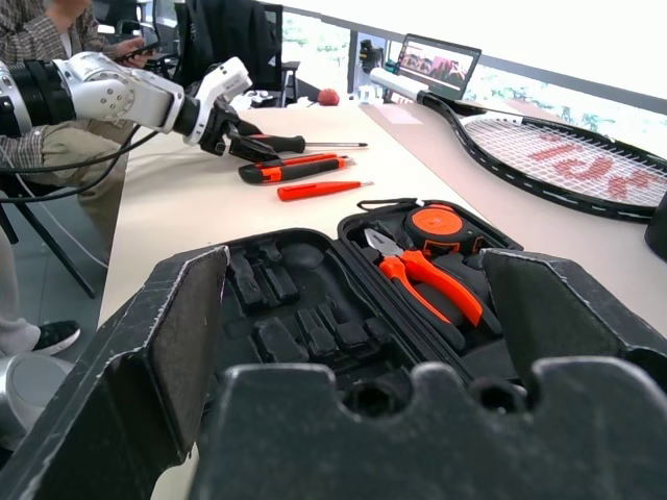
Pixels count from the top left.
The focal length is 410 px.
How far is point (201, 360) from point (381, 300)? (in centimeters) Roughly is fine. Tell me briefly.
Around 22 cm, point to point.
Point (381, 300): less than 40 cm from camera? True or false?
True.
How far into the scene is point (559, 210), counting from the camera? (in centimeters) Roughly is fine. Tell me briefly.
Point (559, 210) sits about 49 cm away.
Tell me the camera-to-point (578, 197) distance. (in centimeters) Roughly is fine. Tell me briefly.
The camera is 49 cm from point (578, 197).
